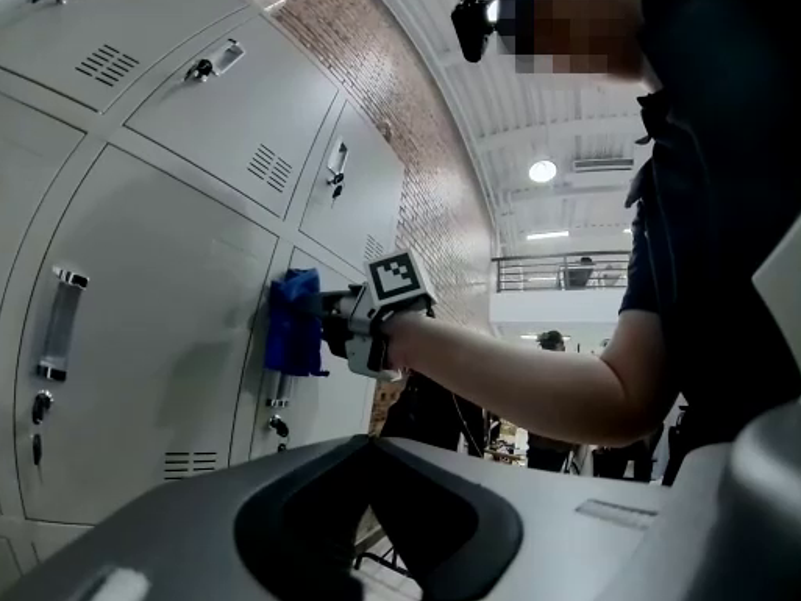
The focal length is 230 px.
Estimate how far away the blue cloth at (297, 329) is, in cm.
33.1
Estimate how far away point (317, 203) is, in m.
0.40
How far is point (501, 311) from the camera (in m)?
4.19
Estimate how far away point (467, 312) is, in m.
2.92
